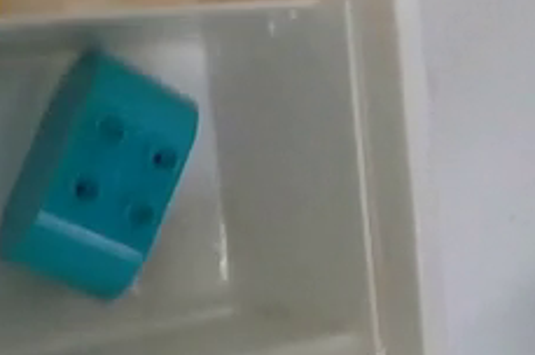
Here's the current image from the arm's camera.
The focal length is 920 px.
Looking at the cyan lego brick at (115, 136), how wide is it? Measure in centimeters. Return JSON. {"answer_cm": 3.9}
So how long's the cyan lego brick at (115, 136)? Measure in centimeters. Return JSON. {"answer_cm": 5.8}
